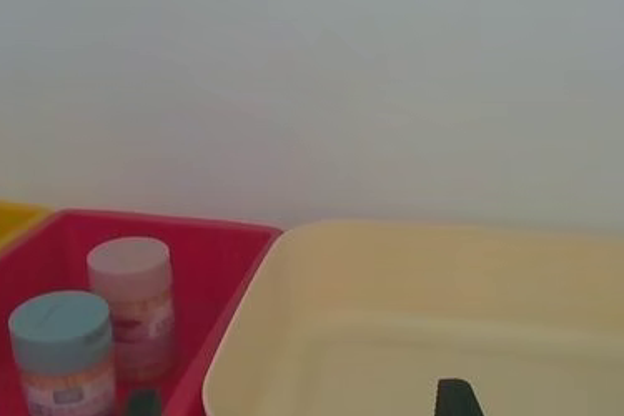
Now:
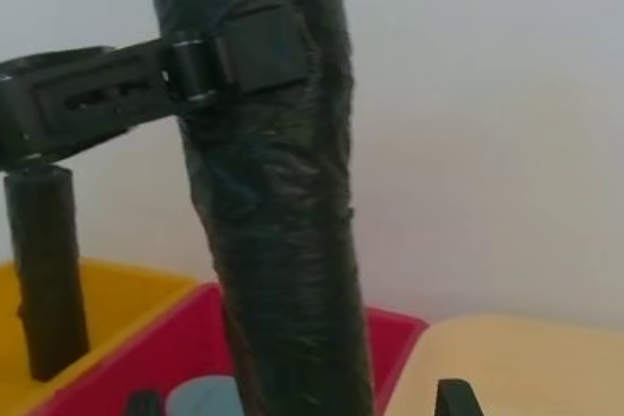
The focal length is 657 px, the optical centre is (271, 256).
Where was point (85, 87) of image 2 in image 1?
moved
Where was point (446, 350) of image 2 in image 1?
[302, 256]
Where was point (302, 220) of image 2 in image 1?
moved
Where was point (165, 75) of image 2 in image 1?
moved
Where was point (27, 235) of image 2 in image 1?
out of view
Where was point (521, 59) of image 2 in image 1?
out of view
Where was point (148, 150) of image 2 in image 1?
out of view
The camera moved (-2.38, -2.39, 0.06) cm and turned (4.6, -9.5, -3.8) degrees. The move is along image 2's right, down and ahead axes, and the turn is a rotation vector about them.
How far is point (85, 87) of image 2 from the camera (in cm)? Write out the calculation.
Same point in image 1: it moved, so can't triangulate
Depth ≈ 14.1 cm
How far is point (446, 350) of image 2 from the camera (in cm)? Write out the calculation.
Same point in image 1: (302, 256)
Lens distortion: small
With the camera's turn undone = (302, 256) rotated by (-4.6, 9.5, 3.8) degrees = (411, 315)
Disparity in x = 411 - 446 = -35 px
Pixels from centre = 411 - 271 = 140 px
Depth = (focal length × move right - pixels from centre × move ahead) / disparity = (657 × (-2.38) - 140 × 0.06) / (-35) = (-1563.66 - 8.4) / (-35) = -1572.06 / (-35) = 44.9 cm
